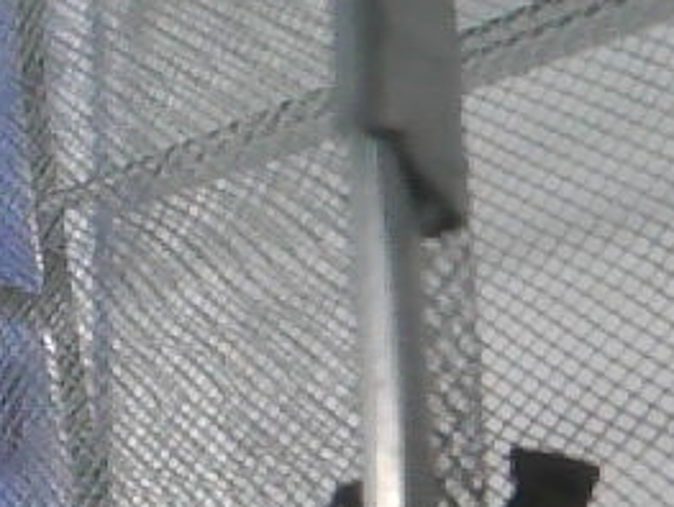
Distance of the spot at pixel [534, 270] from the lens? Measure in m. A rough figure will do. Around 0.25 m.
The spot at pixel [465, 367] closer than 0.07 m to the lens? No
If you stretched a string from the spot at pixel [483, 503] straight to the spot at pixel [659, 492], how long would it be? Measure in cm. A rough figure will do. I'd say 13 cm.
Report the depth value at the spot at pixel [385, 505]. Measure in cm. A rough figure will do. 10 cm, roughly.
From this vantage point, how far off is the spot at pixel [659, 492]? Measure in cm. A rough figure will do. Close to 23 cm.
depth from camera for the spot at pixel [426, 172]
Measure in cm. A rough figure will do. About 10 cm.
